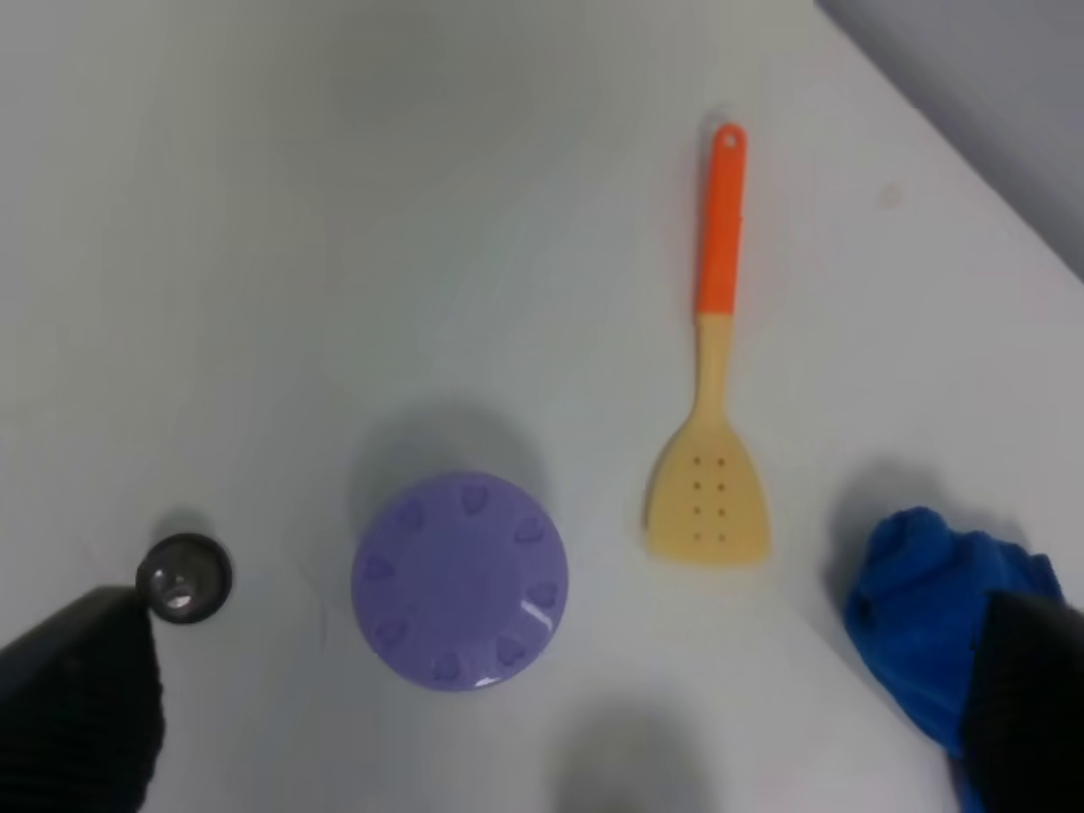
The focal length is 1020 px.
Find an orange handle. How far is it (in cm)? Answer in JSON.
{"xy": [720, 237], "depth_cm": 41.7}
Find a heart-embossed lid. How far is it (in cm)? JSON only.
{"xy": [461, 568], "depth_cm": 33.2}
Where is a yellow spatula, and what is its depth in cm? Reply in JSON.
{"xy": [705, 503], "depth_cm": 40.6}
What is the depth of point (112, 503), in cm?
40.5
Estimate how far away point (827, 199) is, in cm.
43.1
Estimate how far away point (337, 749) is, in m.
0.397
